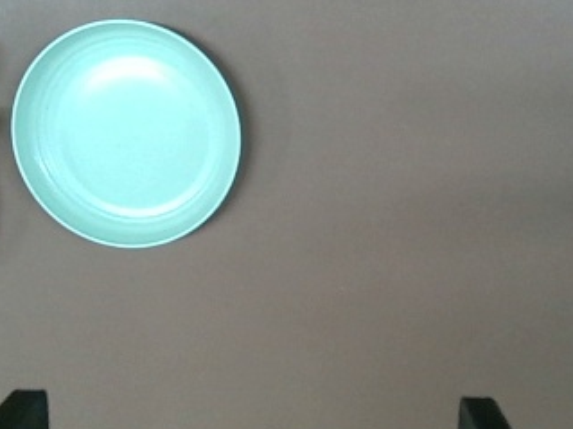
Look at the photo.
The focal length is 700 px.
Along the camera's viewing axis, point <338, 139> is 0.61 m out.
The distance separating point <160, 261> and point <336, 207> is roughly 0.17 m.
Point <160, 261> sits 0.65 m from the camera.
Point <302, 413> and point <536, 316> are 0.24 m apart.
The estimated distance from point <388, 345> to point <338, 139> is 0.20 m.
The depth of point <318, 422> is 0.69 m.
